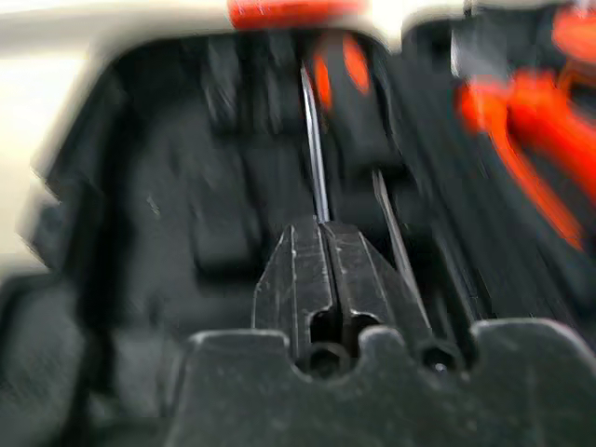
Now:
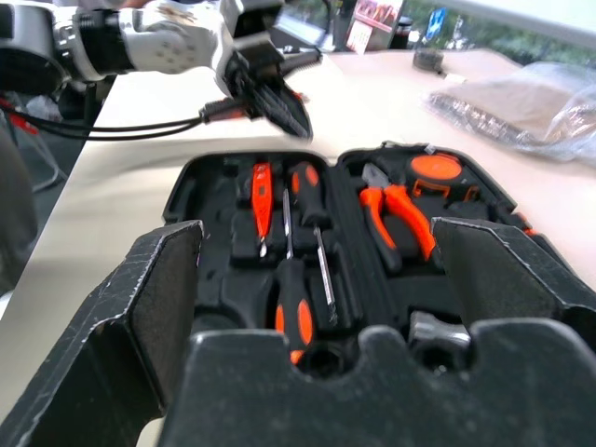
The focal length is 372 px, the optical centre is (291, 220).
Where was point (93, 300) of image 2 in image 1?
on the gripper
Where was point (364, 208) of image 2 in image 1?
[474, 129]
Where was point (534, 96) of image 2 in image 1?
out of view
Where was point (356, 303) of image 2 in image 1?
hidden
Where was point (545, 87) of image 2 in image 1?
out of view
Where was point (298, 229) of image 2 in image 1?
[339, 187]
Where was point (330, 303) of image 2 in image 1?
hidden
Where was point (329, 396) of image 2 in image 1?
on the gripper
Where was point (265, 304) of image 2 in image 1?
hidden
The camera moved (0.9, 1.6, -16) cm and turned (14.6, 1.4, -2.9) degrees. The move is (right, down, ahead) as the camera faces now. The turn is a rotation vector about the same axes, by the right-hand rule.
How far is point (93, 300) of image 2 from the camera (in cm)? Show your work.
Same point in image 1: it moves with the camera, so can't triangulate
Estimated depth ≈ 6.0 cm
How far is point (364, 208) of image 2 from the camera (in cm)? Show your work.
Same point in image 1: (474, 129)
Lens distortion: small
Corrected for the turn = (474, 129) rotated by (-14.6, -1.4, 2.9) degrees = (460, 235)
Parallax in x = 460 − 364 = 96 px
Pixels from centre = 460 − 291 = 169 px
Depth = (focal length × move right − pixels from centre × move ahead) ÷ parallax = (372 × 0.9 − 169 × (-16)) ÷ 96 = (334.8 − (-2704)) ÷ 96 = 3038.8 ÷ 96 = 31.7 cm
